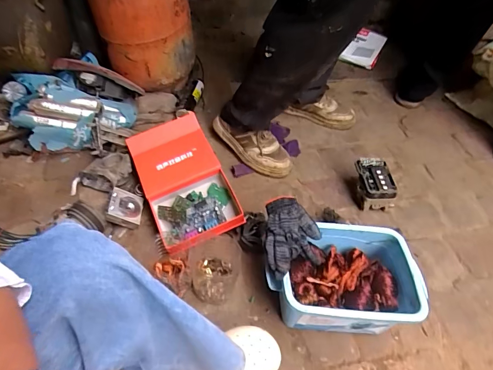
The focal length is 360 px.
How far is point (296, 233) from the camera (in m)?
0.75
